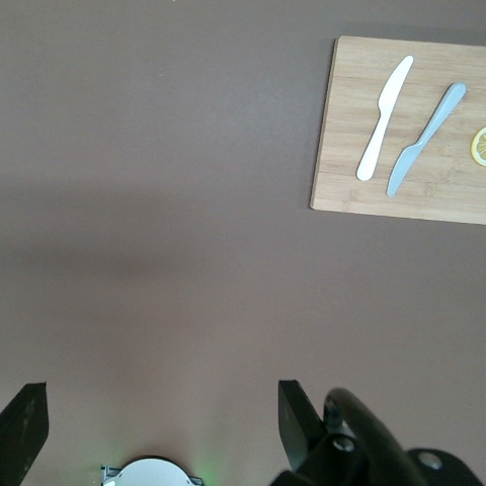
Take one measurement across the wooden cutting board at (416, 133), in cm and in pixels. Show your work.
True size ~ 24.1 cm
Edge pixels: (410, 217), (423, 42)
Size in the image = sqrt((423 - 410)**2 + (217 - 42)**2) = 175 px
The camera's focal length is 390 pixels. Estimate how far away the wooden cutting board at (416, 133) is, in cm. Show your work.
Distance = focal length * true size / size in the image = 390 * 24.1 / 175 = 53.7 cm
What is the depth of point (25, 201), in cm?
60.7
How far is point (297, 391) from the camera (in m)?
0.136
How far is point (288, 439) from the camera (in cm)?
13.3
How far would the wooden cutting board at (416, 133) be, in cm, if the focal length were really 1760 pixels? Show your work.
Distance = focal length * true size / size in the image = 1760 * 24.1 / 175 = 242.4 cm
